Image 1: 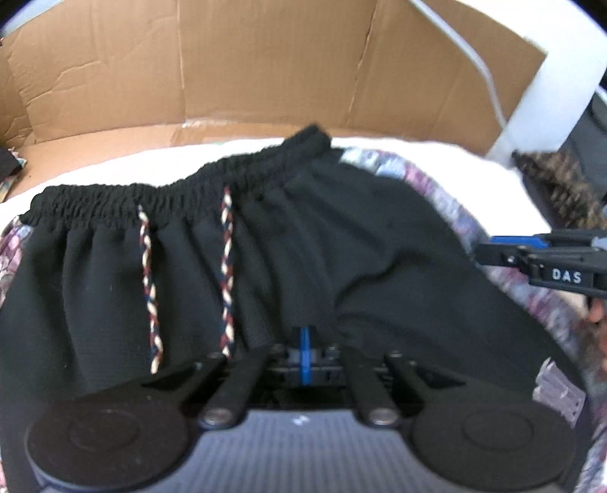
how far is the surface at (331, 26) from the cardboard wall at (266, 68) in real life about 0.090 m
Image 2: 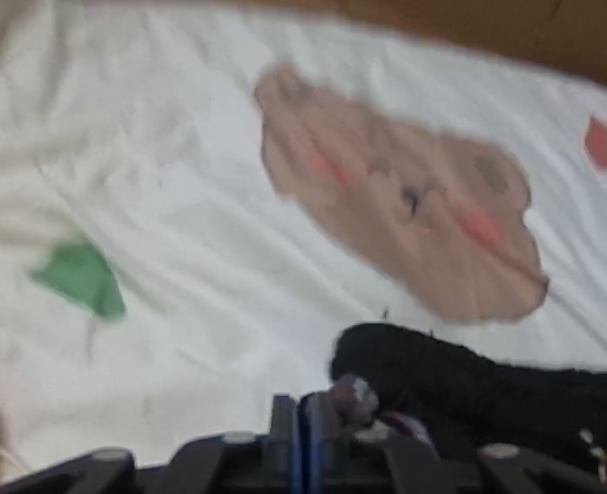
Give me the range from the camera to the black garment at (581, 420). about 0.277 m
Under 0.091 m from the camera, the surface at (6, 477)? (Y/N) N
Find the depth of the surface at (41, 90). about 0.358 m
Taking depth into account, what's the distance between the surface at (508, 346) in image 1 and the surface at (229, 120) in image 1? about 0.386 m
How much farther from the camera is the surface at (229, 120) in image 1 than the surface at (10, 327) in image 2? 0.057 m
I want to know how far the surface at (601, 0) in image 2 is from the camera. about 0.537 m
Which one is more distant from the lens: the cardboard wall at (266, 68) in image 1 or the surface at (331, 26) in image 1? the cardboard wall at (266, 68) in image 1
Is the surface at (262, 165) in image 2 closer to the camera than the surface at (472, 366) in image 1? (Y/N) N
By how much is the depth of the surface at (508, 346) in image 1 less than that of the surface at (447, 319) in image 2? 0.157 m
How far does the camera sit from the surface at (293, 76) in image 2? about 0.442 m
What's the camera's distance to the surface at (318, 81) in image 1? about 0.277 m
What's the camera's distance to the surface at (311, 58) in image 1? about 0.250 m
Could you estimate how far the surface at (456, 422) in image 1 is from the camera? about 0.050 m
